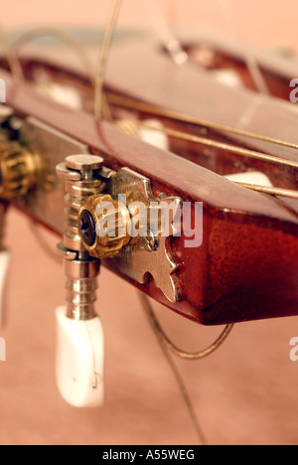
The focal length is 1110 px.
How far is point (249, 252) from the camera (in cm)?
15.8
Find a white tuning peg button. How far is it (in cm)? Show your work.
Pixel: (79, 360)
Endpoints: (65, 306), (84, 406)
Apparent size = √((84 − 65)² + (406 − 306)²) = 102 px
Real size ≈ 1.7 cm
Distance = focal length × real size ÷ apparent size = 1110 × 1.7 ÷ 102 = 18.5 cm
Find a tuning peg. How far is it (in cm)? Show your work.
Pixel: (79, 294)
Endpoints: (77, 155), (81, 405)
Apparent size = √((81 − 77)² + (405 − 155)²) = 250 px
Real size ≈ 4.1 cm
Distance = focal length × real size ÷ apparent size = 1110 × 4.1 ÷ 250 = 18.2 cm
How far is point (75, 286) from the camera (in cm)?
18.5
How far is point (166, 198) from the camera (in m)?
0.163
